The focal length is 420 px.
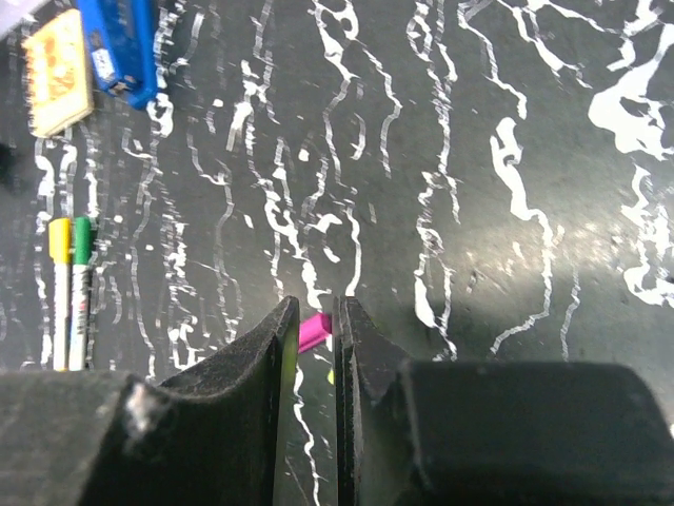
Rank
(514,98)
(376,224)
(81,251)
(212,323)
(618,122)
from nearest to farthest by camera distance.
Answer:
(618,122) < (514,98) < (376,224) < (212,323) < (81,251)

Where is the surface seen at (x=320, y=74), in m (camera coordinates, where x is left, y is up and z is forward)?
(0.011, 0.117, 0.265)

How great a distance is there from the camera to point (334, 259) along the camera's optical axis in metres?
0.252

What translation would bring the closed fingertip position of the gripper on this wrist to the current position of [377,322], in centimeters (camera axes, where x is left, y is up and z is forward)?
(-3.1, -2.0, 8.8)

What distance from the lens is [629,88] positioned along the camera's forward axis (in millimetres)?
186

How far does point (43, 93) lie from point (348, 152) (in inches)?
13.35

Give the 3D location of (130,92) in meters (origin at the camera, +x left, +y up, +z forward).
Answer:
(0.169, 0.134, 0.334)

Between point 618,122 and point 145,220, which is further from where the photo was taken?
point 145,220

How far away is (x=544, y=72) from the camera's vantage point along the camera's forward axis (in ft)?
0.667

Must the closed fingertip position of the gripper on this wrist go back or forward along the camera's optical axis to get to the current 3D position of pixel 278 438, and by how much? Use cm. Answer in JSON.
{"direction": "back", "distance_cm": 4.7}

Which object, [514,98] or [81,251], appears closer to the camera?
[514,98]

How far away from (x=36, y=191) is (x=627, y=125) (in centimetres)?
49.3

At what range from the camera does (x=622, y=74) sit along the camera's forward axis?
0.188 m

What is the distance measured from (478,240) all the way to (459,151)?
0.161ft

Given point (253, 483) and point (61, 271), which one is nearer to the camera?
point (253, 483)

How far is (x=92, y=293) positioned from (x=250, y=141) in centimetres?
20.6

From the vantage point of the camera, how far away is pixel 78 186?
38.0 centimetres

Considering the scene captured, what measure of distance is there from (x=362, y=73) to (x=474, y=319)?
0.520 ft

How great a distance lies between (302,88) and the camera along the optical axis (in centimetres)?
27.0

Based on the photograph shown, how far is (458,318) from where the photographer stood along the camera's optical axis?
0.216m

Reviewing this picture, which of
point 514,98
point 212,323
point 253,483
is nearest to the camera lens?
point 253,483

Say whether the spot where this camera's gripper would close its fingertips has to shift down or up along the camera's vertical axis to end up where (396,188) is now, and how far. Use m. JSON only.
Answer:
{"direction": "up", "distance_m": 0.056}

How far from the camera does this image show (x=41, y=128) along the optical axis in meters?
0.398

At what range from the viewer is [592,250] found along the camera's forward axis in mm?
190

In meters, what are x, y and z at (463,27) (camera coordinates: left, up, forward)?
(-0.069, 0.124, 0.223)

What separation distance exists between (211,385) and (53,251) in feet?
1.274

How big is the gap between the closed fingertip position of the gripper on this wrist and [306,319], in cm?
11.2
